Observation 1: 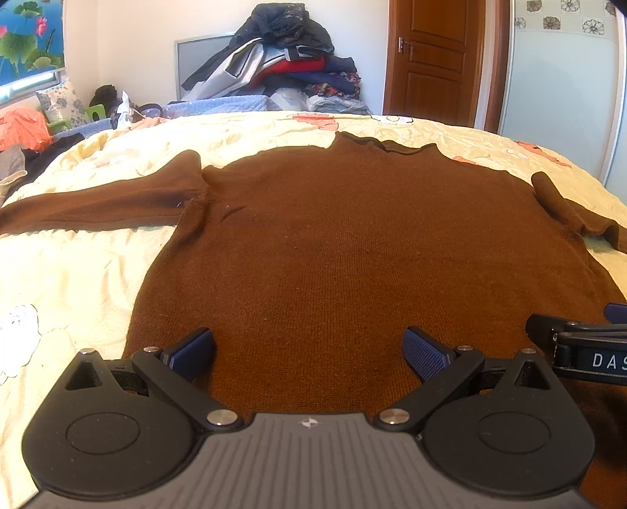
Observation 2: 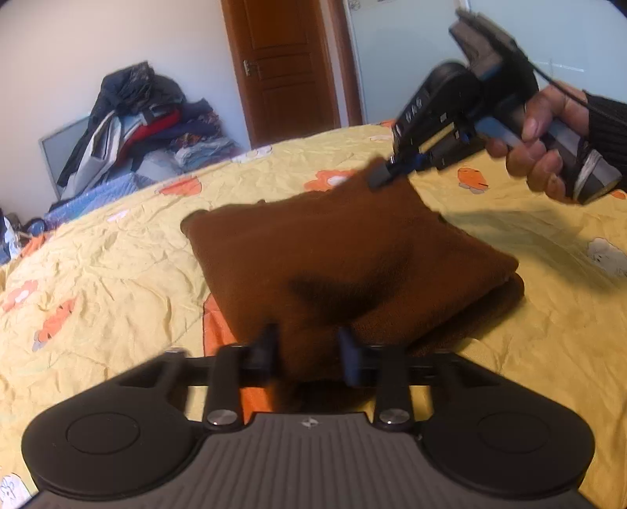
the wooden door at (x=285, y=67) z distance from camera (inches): 85.4
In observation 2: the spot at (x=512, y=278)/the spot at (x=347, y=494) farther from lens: spot at (x=512, y=278)
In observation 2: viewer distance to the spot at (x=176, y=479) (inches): 1.5
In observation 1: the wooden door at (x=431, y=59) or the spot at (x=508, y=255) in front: spot at (x=508, y=255)
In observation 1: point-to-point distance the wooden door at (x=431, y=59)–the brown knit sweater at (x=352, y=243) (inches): 102.4
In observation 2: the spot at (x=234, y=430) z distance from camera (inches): 2.2
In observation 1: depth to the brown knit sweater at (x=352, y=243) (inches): 8.3
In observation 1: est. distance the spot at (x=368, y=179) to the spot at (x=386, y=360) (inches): 8.7
